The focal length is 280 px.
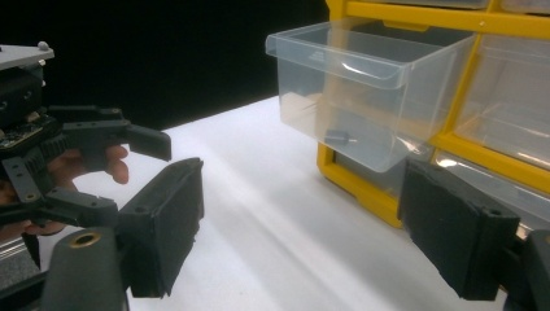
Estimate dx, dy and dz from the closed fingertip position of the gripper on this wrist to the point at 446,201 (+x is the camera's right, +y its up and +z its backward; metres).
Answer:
(0.038, -0.004, 0.036)

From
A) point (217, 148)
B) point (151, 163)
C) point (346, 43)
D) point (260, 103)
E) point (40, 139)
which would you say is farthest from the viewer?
point (260, 103)

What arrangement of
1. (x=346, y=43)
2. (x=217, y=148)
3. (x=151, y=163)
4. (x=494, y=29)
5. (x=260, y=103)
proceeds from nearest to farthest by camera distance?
1. (x=494, y=29)
2. (x=346, y=43)
3. (x=151, y=163)
4. (x=217, y=148)
5. (x=260, y=103)

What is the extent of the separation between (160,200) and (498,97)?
249 millimetres

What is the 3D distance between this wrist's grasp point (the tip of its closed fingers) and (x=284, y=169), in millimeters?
295

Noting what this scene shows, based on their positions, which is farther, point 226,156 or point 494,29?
point 226,156

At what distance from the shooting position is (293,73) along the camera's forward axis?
0.763 ft

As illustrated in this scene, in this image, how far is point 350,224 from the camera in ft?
1.040

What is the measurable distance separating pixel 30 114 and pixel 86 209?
4.22 inches

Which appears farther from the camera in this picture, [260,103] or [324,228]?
[260,103]

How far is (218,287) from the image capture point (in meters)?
0.257

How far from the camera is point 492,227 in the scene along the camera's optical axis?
0.065 m

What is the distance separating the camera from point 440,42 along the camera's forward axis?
0.225 meters

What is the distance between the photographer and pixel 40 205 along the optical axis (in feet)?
0.558

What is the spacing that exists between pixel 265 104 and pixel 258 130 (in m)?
0.112

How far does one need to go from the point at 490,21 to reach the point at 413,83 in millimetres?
83

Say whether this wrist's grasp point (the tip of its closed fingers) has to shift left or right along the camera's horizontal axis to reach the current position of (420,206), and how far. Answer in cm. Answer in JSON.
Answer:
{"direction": "right", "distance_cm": 3.6}

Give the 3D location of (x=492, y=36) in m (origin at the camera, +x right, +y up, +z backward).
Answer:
(0.151, 0.083, -0.193)

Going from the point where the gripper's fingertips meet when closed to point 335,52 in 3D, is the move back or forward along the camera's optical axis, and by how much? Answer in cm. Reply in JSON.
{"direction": "forward", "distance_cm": 6.6}

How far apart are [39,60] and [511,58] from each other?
0.332m

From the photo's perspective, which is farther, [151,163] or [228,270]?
[151,163]

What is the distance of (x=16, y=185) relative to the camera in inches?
6.72

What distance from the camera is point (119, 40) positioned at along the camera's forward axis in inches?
24.58

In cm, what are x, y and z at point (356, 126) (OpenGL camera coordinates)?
(6.0, 2.2, -20.6)

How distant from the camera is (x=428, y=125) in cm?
21.9

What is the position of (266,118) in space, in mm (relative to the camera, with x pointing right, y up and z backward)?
(-14, 73, -543)

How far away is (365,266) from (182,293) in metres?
0.173
